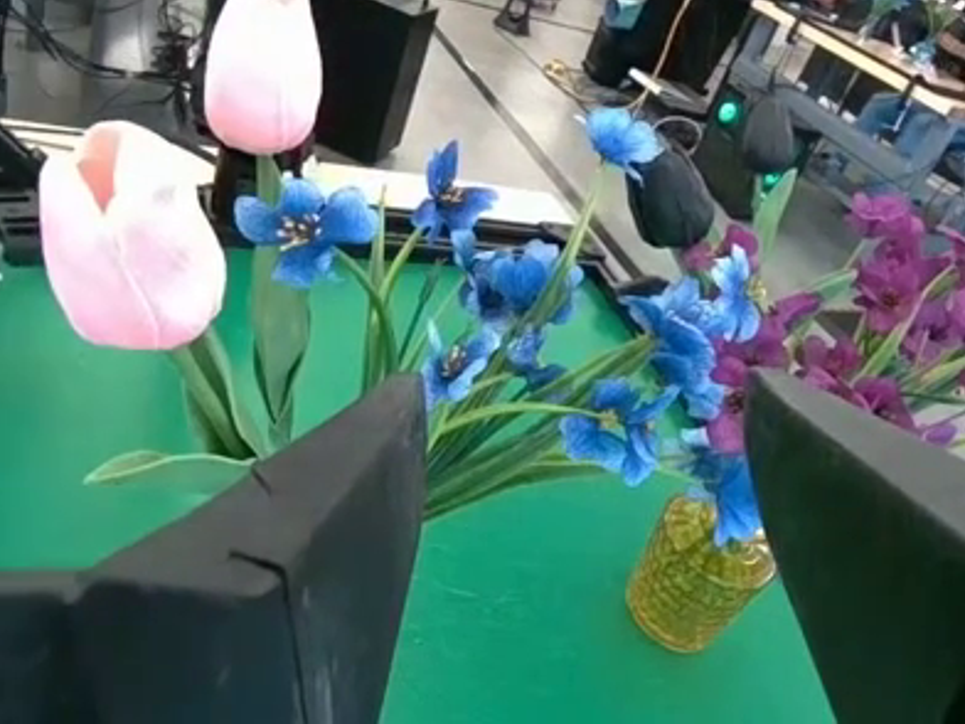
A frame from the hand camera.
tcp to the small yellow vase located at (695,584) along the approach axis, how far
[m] 0.28 meters
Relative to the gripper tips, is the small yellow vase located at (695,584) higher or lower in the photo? lower
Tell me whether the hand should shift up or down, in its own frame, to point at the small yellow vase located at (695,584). down
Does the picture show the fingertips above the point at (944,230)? no
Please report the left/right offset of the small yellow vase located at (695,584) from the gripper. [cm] 10 centimeters right
